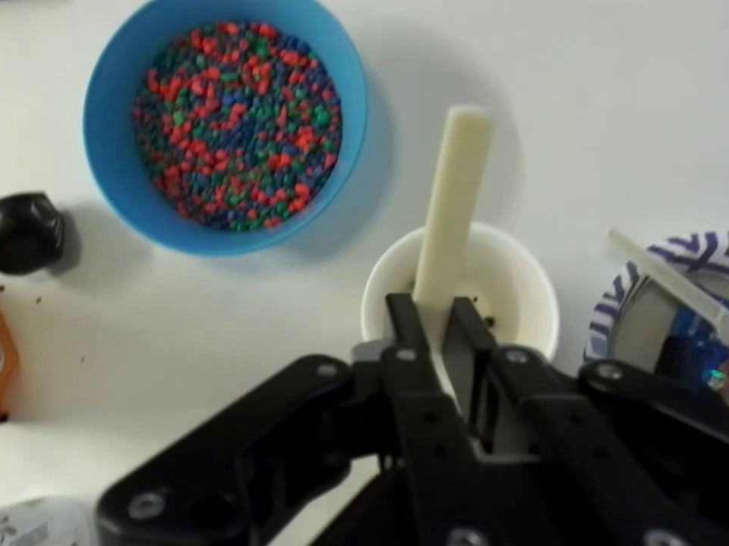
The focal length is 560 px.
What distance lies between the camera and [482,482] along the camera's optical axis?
0.266 ft

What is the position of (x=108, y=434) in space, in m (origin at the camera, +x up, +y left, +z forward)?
(-0.117, 0.184, 0.389)

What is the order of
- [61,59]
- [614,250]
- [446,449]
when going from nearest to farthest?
[446,449] → [614,250] → [61,59]

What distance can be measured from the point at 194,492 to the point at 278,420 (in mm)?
21

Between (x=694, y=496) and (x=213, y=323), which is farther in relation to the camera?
(x=213, y=323)

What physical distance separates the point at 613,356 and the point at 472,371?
23.3 centimetres

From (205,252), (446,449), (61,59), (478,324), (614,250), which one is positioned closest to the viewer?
(446,449)

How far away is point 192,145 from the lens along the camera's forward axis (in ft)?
1.23

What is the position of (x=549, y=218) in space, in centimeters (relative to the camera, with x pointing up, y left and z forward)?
(3.5, -12.0, 37.3)

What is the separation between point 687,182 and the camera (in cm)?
36.7

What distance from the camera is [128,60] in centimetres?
35.5

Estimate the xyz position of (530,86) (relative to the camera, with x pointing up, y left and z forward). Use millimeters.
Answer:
(125, -110, 383)

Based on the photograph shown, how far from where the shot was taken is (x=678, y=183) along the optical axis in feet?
1.21

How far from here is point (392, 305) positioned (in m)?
0.16

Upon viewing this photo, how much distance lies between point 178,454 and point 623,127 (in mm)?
367

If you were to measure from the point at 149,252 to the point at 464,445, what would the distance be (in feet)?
1.16

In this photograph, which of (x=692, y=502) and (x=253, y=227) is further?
(x=253, y=227)

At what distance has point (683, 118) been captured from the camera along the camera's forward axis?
1.219ft

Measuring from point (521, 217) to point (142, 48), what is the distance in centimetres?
27.3

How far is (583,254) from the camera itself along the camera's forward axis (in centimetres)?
36.9

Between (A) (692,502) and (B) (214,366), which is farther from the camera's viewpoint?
(B) (214,366)

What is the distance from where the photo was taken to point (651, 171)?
37.0 cm

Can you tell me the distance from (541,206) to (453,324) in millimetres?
241
